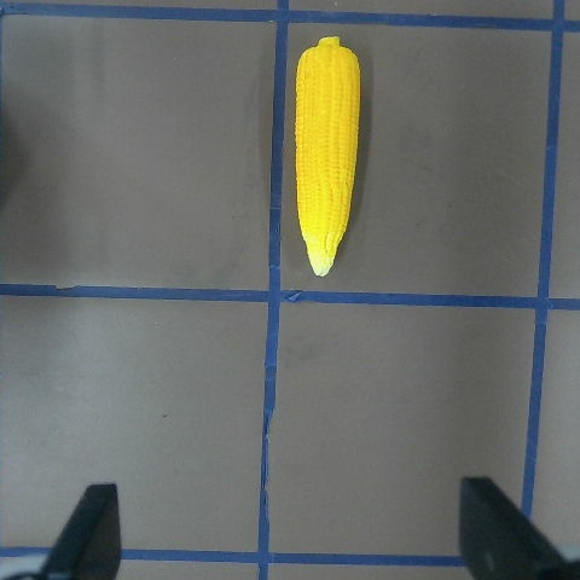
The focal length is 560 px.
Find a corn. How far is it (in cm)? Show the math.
Position in the image: (329, 67)
Opposite edges: (323, 274), (329, 38)
Size in the image = sqrt((329 - 323)^2 + (274 - 38)^2) = 236 px
Physical size ≈ 18.9 cm
Depth = focal length * physical size / size in the image = 560 * 18.9 / 236 = 44.8 cm
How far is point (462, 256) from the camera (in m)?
0.490
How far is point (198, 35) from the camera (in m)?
0.474
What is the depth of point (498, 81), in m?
0.478
